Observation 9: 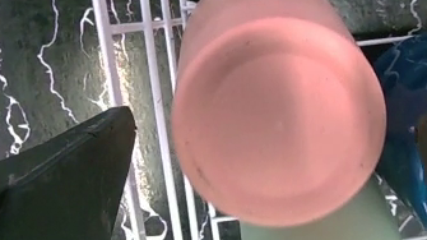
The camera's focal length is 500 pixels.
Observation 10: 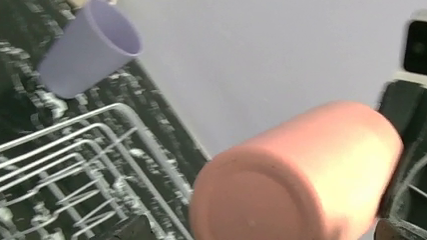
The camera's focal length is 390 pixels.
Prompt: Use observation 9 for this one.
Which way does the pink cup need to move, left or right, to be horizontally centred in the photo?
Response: Left

